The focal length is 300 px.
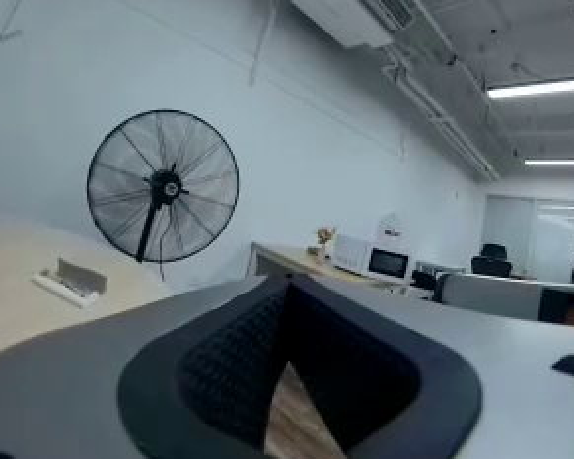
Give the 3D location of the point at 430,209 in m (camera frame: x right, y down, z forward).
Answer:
(2.451, -0.238, 4.896)

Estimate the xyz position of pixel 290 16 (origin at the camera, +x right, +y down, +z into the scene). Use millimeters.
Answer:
(41, -2013, 2343)

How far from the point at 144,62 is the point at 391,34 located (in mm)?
2285

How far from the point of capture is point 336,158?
3.157m

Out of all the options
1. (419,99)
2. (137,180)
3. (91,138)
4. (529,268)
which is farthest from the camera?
(529,268)

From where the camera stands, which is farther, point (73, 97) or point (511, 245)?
point (511, 245)

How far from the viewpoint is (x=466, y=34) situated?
9.296ft

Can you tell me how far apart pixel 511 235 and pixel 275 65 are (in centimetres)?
666.6

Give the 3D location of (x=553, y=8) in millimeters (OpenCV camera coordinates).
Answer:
(2923, -2059, 1917)

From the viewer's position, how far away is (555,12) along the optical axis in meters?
1.957

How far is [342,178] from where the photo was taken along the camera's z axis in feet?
10.764

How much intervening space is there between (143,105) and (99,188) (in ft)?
2.897

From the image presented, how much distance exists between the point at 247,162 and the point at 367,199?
1.802 m

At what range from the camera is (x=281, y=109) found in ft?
8.379

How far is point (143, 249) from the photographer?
1.525m

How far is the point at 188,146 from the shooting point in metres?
1.489

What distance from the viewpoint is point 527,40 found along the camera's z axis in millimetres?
2546

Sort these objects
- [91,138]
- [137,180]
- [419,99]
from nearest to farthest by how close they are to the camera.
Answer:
1. [137,180]
2. [91,138]
3. [419,99]

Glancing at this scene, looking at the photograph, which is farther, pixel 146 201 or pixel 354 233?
pixel 354 233

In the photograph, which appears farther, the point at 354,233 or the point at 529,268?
the point at 529,268

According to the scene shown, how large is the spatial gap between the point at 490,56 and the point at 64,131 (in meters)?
4.809

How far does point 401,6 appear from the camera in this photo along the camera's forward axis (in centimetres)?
202.2

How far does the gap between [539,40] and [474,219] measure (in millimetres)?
4846
